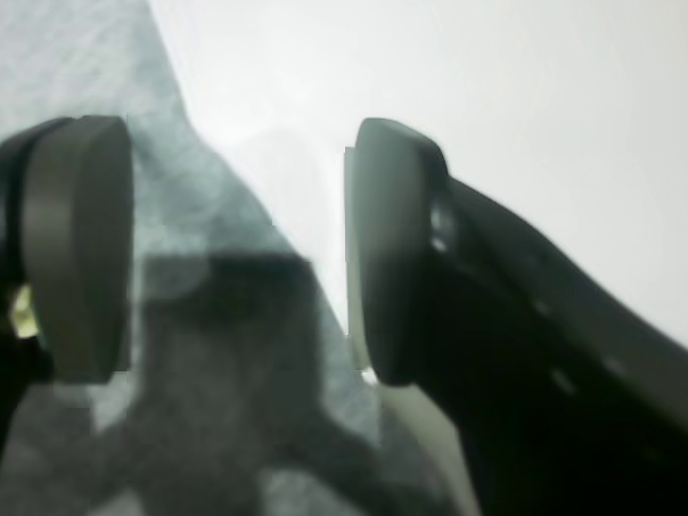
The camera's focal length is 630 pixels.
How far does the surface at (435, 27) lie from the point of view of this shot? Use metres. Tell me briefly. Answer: Relative to the camera, the surface at (435, 27) sits at a depth of 0.138m.
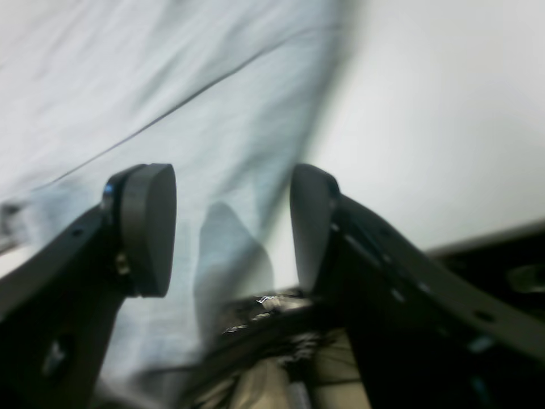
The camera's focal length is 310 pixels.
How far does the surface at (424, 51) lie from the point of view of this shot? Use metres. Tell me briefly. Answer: Relative to the camera, the surface at (424, 51) sits at a depth of 0.121m.
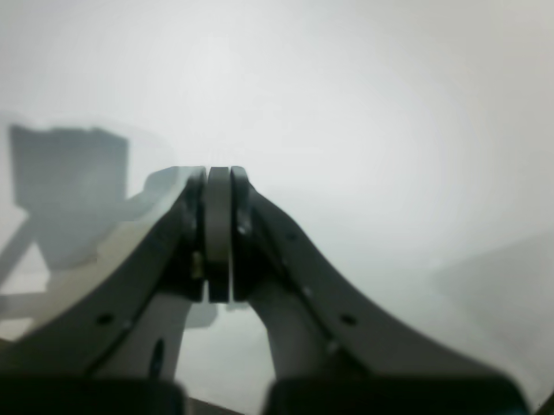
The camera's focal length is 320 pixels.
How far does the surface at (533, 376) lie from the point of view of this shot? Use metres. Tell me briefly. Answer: Relative to the camera, the surface at (533, 376) sits at a depth of 0.328m.
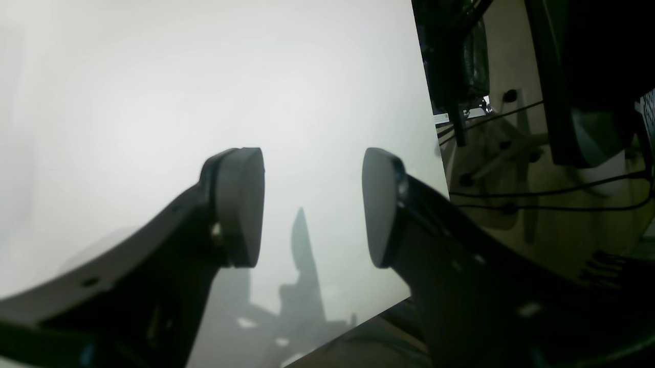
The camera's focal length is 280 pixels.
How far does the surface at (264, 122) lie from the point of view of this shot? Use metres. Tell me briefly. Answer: Relative to the camera, the surface at (264, 122) sits at a depth of 0.224m.
